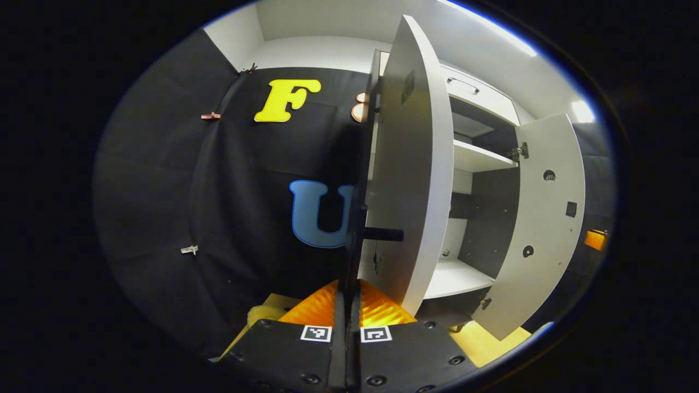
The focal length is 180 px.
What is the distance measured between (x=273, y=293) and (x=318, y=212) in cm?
50.8

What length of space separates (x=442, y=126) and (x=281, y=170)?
64.5cm

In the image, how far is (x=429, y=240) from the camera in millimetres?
90

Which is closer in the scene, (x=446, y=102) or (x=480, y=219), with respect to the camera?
(x=446, y=102)

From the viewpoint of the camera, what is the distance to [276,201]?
64.5 centimetres

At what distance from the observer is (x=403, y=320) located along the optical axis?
7.2cm

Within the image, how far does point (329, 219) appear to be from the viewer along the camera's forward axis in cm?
67.3

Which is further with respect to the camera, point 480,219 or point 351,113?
point 351,113

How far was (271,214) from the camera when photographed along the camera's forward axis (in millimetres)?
644

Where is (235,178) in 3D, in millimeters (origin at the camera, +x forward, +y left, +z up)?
(610, 461, 100)

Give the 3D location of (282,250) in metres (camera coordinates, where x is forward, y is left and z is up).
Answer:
(0.656, 0.267, -0.234)

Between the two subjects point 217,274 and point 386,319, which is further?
point 217,274

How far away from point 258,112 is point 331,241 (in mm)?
717

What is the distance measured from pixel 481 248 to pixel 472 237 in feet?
0.25

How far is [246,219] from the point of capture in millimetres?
628

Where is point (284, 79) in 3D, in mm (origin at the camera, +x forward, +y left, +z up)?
(619, 303, 665)

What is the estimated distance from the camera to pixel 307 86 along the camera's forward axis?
0.64m

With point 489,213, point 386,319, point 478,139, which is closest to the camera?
point 386,319

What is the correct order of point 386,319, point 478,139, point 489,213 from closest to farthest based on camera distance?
point 386,319, point 489,213, point 478,139

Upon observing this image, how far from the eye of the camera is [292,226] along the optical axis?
657 mm

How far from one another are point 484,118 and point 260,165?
0.82 metres

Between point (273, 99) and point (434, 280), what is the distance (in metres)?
1.02

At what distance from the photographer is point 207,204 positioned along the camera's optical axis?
582mm
